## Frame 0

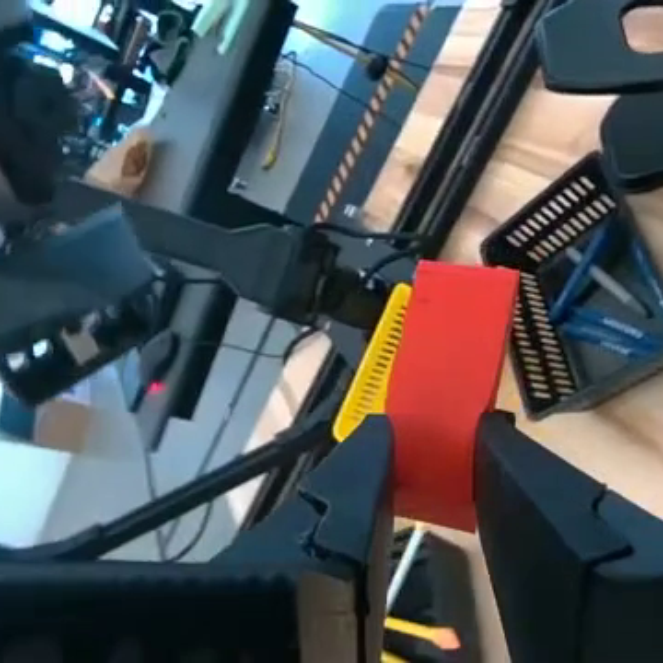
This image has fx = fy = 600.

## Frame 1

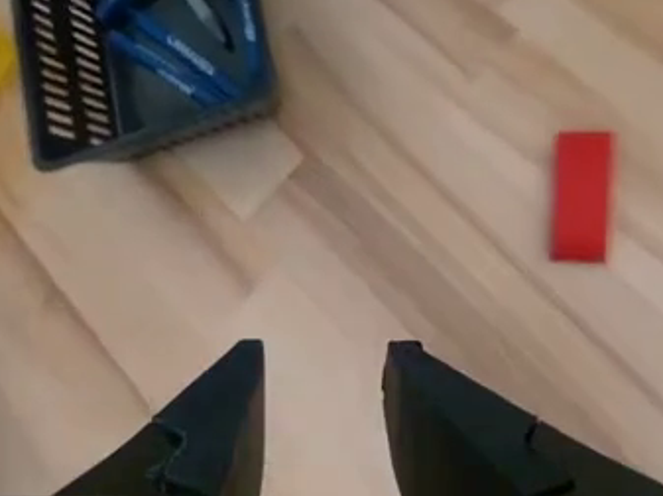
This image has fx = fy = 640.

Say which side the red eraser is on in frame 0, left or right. right
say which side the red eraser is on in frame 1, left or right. right
